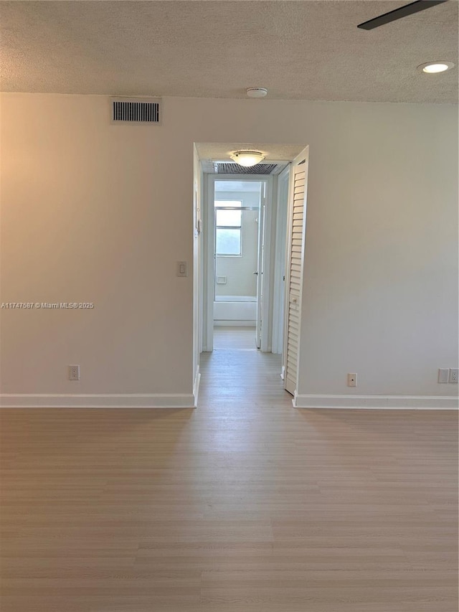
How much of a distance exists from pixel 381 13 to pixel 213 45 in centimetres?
87

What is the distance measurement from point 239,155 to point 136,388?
221cm

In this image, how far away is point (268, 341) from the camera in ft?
17.6

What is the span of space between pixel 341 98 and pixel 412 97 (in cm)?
53

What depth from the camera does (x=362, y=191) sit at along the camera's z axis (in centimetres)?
325

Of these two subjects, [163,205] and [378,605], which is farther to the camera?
[163,205]

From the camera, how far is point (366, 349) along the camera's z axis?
344 cm

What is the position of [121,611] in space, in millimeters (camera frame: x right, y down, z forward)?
(-419, 1185, 1531)

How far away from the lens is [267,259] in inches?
204

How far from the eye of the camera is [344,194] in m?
3.25

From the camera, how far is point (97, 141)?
312cm

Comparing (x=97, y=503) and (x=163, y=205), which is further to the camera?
(x=163, y=205)

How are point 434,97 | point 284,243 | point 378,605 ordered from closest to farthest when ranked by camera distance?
point 378,605 < point 434,97 < point 284,243

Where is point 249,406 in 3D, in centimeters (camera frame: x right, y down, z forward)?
(18, 88, 347)

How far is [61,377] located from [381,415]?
276 cm

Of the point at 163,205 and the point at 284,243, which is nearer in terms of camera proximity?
the point at 163,205

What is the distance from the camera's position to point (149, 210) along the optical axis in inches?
126

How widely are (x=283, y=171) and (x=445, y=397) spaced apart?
308cm

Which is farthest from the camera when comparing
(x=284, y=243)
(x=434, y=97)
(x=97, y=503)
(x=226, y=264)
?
(x=226, y=264)

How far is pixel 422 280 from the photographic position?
338 cm

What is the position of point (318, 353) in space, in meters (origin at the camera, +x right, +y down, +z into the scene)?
(0.77, 0.41, 3.44)

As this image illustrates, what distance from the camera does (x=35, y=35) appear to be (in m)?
2.14

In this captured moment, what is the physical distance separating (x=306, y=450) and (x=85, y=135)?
2900 mm
